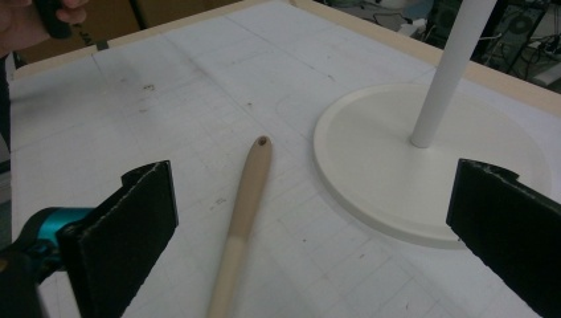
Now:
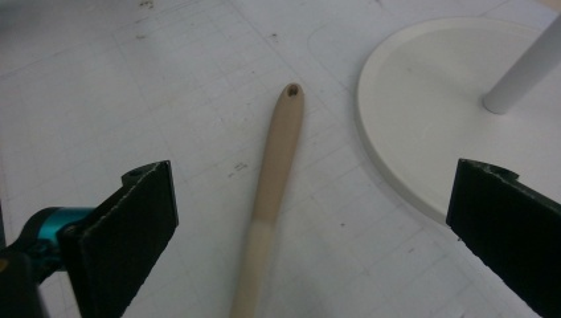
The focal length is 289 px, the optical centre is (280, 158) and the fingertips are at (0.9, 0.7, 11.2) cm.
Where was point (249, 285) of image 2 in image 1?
[224, 292]
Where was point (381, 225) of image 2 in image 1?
[337, 239]
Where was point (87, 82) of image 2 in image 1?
[97, 145]
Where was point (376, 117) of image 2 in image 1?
[328, 156]
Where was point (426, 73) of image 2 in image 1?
[367, 123]
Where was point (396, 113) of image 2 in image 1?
[344, 152]
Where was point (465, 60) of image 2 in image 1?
[395, 113]
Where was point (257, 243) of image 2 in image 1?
[232, 256]
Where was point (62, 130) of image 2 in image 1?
[72, 182]
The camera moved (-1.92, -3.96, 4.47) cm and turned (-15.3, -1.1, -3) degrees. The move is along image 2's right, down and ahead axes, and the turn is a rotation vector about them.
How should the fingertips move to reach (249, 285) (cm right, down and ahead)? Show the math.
Same point in image 1: (224, 292)
Lens distortion: small
With the camera's turn undone = (224, 292) rotated by (15.3, 1.1, 3) degrees = (229, 204)
Shift in y = 204 - 285 = -81 px
Pixels from centre = 204 - 158 = 46 px
Depth = (focal length * move down - pixels from centre * move ahead) / shift = (289 * (-3.96) - 46 * 4.47) / (-81) = (-1144.44 - 205.62) / (-81) = -1350.06 / (-81) = 16.7 cm
Right of the camera = (x - centre x) * depth / focal length = (249 - 280) * 16.7 / 289 = -1.8 cm
Down from the camera = (y - centre y) * depth / focal length = (285 - 158) * 16.7 / 289 = 7.3 cm
Offset = (right, down, depth) - fingertips = (-1.8, 7.3, 16.7) - (0.9, 0.7, 11.2) = (-2.7, 6.6, 5.5) cm
Between the fingers? no
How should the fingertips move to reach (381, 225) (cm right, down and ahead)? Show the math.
Same point in image 1: (337, 239)
Lens distortion: small
With the camera's turn undone = (337, 239) rotated by (15.3, 1.1, 3) degrees = (338, 163)
Shift in y = 163 - 225 = -62 px
Pixels from centre = 163 - 158 = 5 px
Depth = (focal length * move down - pixels from centre * move ahead) / shift = (289 * (-3.96) - 5 * 4.47) / (-62) = (-1144.44 - 22.35) / (-62) = -1166.79 / (-62) = 18.8 cm
Right of the camera = (x - centre x) * depth / focal length = (381 - 280) * 18.8 / 289 = 6.6 cm
Down from the camera = (y - centre y) * depth / focal length = (225 - 158) * 18.8 / 289 = 4.4 cm
Offset = (right, down, depth) - fingertips = (6.6, 4.4, 18.8) - (0.9, 0.7, 11.2) = (5.7, 3.7, 7.6) cm
Between the fingers? no
